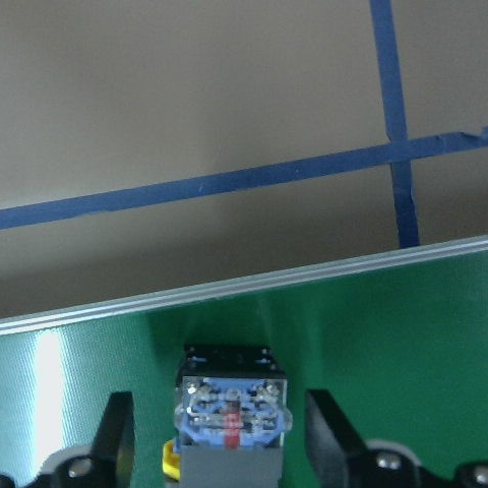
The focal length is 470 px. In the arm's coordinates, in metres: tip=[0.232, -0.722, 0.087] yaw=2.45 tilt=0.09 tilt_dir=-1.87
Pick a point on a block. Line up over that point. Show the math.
Block: pixel (232, 417)
Where the gripper would land: (217, 413)
Offset right in the image ≈ 0.005 m
Offset up in the image ≈ -0.001 m
Image right, in the arm's axes = (cos(yaw), sin(yaw)) = (cos(2.45), sin(2.45)) = (-0.770, 0.638)
Image up, in the arm's axes = (-sin(yaw), cos(yaw)) = (-0.638, -0.770)
Move = offset right · image right + offset up · image up = 0.005 · (-0.770, 0.638) + (-0.001) · (-0.638, -0.770) = (-0.003, 0.004) m
Target = tip + move = (0.232, -0.722) + (-0.003, 0.004) = (0.229, -0.718) m
Length of the move = √((-0.003)² + 0.004²) = 0.005 m
Lined up before the move (within 0.02 m)? 0.005 < 0.02, so yes
